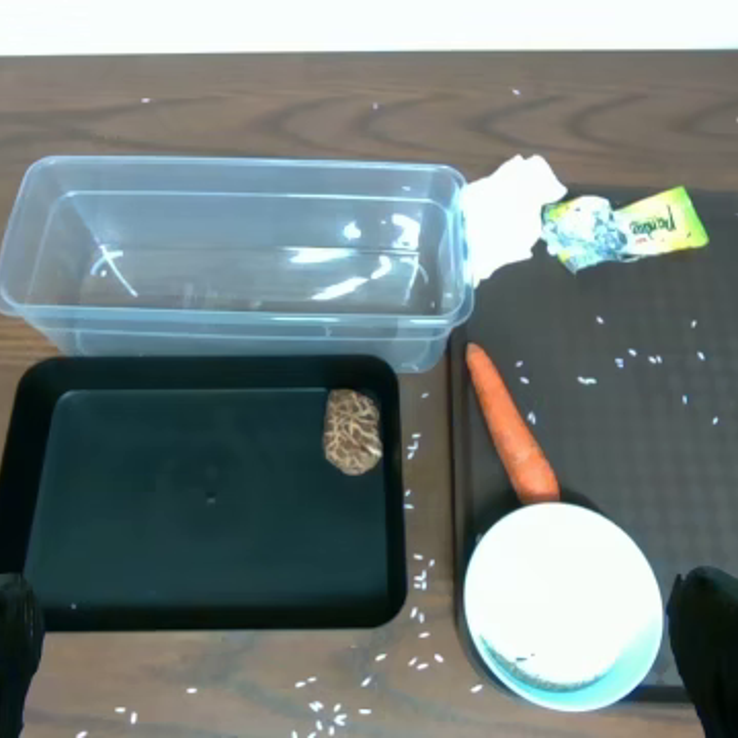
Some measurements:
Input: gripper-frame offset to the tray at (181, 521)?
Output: left by 12.4 cm, down by 23.0 cm, forward by 30.2 cm
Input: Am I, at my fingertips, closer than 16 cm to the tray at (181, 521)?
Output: no
